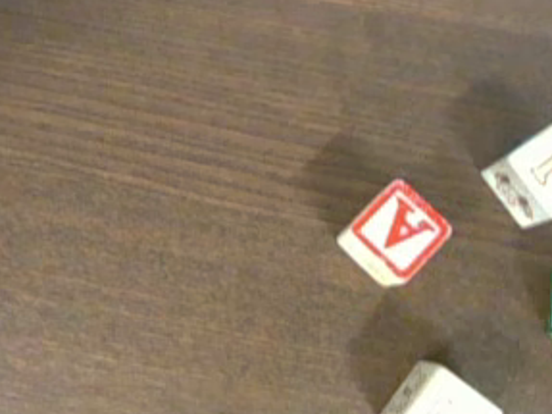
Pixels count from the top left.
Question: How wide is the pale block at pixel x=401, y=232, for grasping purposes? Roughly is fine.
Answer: It measures about 4 cm.

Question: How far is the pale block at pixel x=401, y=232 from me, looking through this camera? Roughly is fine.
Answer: About 24 cm from the camera.

